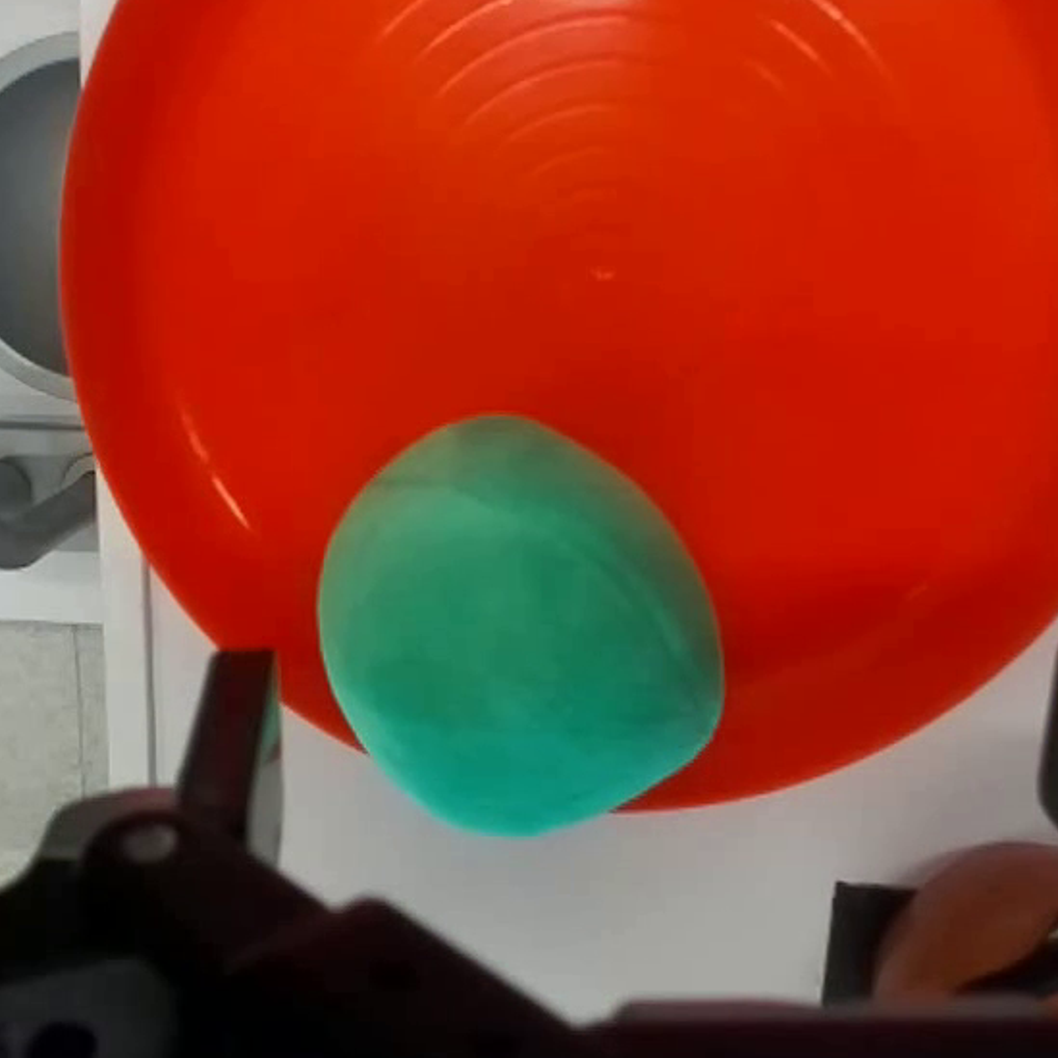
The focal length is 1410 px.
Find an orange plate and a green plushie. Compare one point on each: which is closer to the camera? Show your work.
Orange plate: at (669, 151), depth ≈ 23.8 cm
Green plushie: at (515, 613), depth ≈ 19.6 cm
Comparison: 19.6 < 23.8
Answer: green plushie
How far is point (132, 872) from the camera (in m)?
0.110
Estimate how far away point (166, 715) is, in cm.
28.0
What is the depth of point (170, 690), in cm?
27.9
